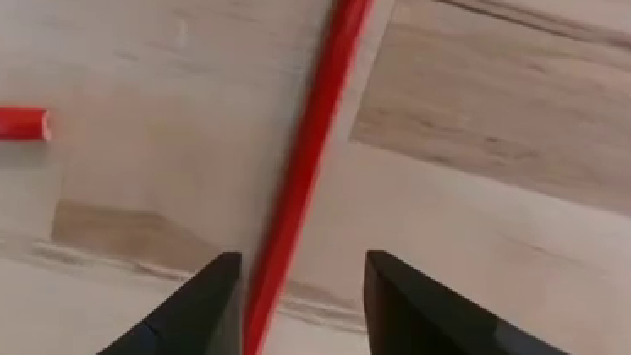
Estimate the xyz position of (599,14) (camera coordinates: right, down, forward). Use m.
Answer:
(0.069, -0.040, 0.141)

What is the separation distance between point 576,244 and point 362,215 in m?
0.06

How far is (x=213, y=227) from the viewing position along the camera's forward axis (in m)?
0.14

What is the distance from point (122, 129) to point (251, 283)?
0.05m

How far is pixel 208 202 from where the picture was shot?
136 mm

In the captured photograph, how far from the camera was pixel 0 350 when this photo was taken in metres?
0.14

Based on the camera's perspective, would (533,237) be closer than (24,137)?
No

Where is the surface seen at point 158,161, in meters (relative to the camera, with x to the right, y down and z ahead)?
(-0.038, -0.004, 0.130)

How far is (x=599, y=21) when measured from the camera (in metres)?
0.14

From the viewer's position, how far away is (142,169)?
0.13 m

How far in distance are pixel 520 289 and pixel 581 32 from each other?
0.234ft

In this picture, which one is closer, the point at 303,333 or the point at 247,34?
the point at 247,34

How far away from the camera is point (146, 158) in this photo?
0.424 feet

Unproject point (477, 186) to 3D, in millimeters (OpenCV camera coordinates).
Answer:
(42, 2, 149)

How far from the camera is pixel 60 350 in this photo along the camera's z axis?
14.1 cm

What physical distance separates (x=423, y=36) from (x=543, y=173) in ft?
0.17

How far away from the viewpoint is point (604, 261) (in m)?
0.17

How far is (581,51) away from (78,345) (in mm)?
150

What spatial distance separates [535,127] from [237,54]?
0.08 m

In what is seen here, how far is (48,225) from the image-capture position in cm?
12.9
